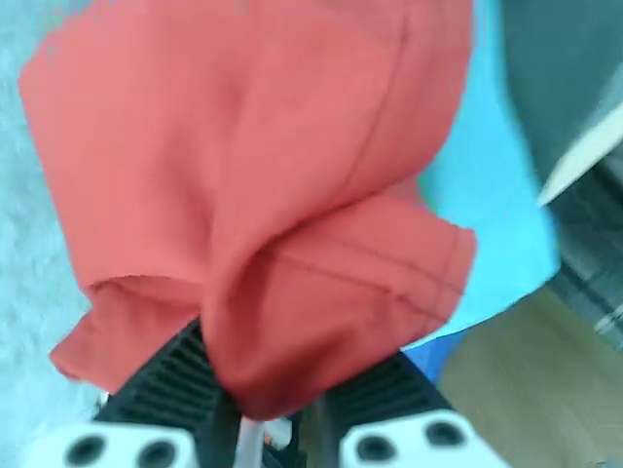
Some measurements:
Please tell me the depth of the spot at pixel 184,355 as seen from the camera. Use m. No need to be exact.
about 0.10 metres
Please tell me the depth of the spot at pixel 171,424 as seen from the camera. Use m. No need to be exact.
about 0.08 metres
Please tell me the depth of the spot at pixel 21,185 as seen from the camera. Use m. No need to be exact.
about 0.22 metres
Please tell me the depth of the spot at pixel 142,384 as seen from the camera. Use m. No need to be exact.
about 0.09 metres
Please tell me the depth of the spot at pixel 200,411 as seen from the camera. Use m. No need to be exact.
about 0.08 metres
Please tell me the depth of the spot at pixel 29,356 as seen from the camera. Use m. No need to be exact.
about 0.27 metres
